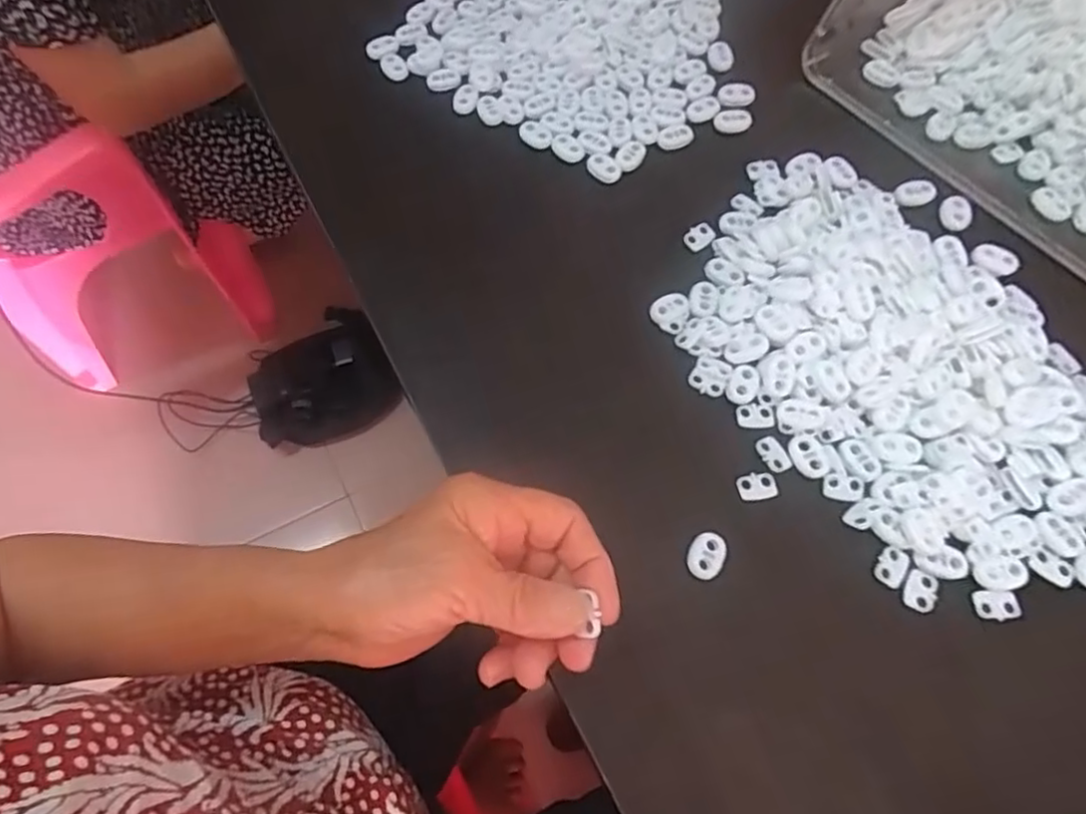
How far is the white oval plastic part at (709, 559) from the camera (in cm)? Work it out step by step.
Edges: (706, 531), (706, 581)
Actual size: about 2.4 cm
Size in pixels = 581 - 531 = 50 px
Focal length: about 650 px
Depth = focal length * actual size / size in pixels = 650 * 2.4 / 50 = 31.2 cm
